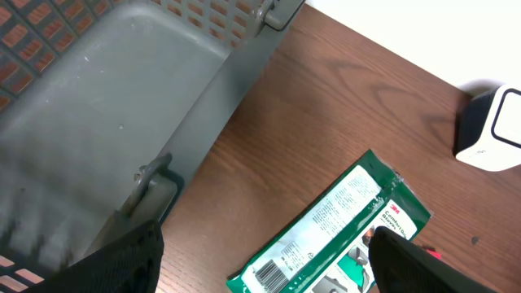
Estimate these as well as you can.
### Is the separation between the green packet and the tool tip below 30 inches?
Yes

